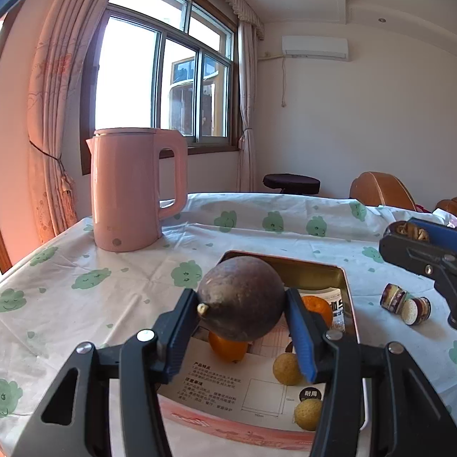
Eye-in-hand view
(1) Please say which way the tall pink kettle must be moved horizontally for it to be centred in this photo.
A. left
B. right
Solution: B. right
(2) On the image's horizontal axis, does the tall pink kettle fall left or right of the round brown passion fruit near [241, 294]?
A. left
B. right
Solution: A. left
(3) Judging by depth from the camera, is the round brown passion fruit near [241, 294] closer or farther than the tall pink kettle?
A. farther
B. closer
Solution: B. closer
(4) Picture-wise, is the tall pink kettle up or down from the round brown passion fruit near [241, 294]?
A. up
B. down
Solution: A. up
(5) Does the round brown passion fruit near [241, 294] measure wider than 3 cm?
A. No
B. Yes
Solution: B. Yes
